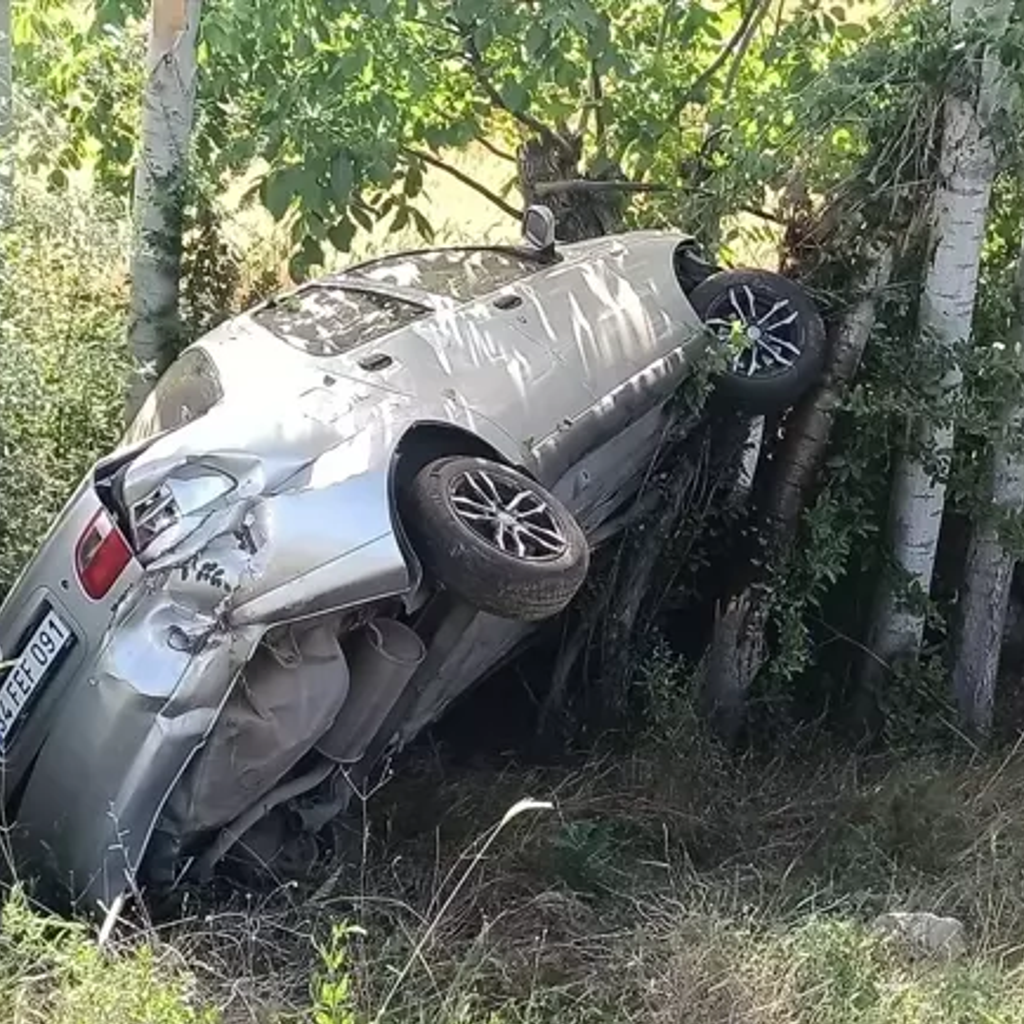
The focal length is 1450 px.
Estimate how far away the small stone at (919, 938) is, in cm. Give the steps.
Edge pixels: (873, 930), (966, 939)
Physical size ≈ 23.9 cm
Apparent size = √((966 − 873)² + (939 − 930)²) = 93 px
Depth = focal length × physical size / apparent size = 1450 × 23.9 / 93 = 372.6 cm
